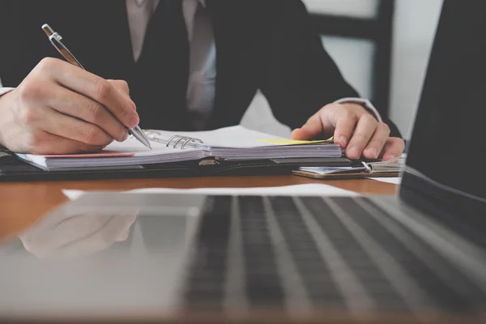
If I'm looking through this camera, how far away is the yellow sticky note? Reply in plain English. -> As far as I can tell, the yellow sticky note is 22.4 inches from the camera.
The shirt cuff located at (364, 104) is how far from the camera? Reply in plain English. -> In this image, the depth of the shirt cuff located at (364, 104) is roughly 28.9 inches.
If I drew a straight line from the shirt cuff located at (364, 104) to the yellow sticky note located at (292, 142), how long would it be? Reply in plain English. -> The straight-line distance between the shirt cuff located at (364, 104) and the yellow sticky note located at (292, 142) is 7.6 inches.
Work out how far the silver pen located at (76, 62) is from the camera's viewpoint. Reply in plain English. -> The range from the camera to the silver pen located at (76, 62) is 22.0 inches.
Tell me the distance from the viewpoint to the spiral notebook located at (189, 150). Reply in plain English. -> The estimated depth of the spiral notebook located at (189, 150) from the camera is 20.6 inches.
